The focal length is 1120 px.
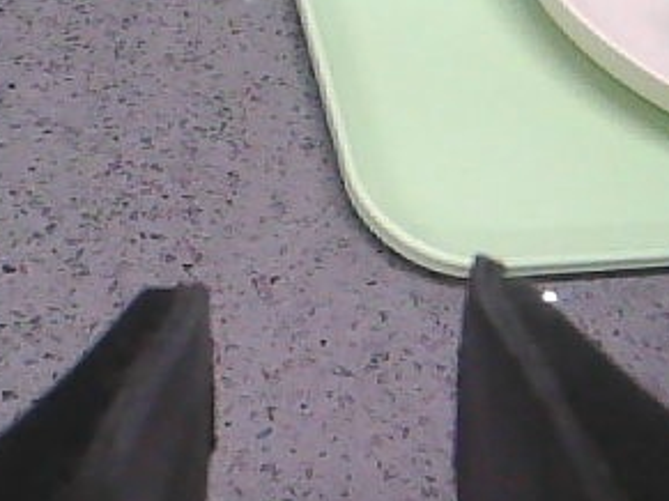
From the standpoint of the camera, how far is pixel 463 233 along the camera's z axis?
322mm

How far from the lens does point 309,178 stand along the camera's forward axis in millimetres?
323

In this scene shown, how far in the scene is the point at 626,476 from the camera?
80 millimetres

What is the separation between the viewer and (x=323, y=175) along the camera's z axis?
12.77 inches

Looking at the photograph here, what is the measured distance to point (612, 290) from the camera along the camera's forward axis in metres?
0.324

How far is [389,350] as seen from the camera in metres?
0.297

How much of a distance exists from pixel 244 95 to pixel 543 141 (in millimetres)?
94

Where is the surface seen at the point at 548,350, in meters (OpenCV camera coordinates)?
(0.019, 0.009, 0.101)

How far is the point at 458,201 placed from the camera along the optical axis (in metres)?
0.328

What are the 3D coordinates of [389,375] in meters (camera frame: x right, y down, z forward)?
(0.014, 0.031, 0.293)

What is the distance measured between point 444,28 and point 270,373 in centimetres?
14.1

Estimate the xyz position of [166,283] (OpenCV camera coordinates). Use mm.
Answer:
(-43, 8, 292)

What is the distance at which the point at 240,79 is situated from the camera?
0.338 m

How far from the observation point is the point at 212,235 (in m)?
0.305

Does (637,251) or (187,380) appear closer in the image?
(187,380)

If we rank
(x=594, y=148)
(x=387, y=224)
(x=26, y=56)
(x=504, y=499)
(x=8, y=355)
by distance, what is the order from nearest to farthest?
(x=504, y=499) → (x=8, y=355) → (x=387, y=224) → (x=26, y=56) → (x=594, y=148)

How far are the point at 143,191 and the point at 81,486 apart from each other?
0.232 m

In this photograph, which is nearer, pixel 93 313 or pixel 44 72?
pixel 93 313

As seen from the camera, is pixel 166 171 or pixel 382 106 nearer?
pixel 166 171

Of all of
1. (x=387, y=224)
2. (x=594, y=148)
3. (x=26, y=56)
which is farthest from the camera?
(x=594, y=148)

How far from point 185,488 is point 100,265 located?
19.1 centimetres

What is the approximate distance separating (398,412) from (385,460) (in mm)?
13
